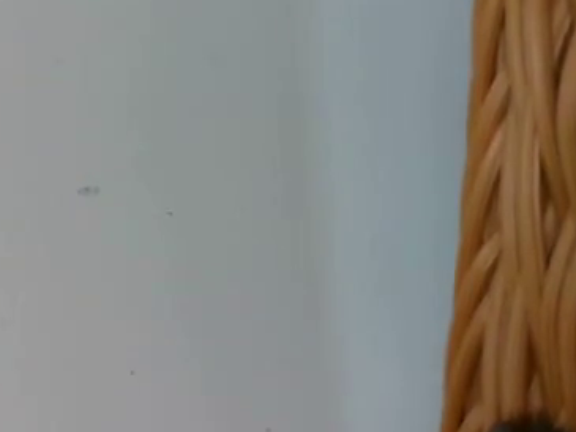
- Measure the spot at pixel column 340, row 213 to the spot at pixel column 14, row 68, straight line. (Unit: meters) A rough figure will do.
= 0.12
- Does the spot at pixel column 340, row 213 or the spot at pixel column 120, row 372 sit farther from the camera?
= spot at pixel column 340, row 213
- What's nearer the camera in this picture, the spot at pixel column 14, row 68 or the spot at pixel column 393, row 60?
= spot at pixel column 14, row 68
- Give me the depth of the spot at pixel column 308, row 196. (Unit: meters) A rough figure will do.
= 0.32
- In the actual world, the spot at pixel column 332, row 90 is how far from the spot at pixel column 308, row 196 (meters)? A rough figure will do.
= 0.04
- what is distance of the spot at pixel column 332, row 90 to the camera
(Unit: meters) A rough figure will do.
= 0.33
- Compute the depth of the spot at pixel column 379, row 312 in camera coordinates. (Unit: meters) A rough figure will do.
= 0.34
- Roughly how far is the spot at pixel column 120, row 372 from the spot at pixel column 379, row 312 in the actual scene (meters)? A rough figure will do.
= 0.10
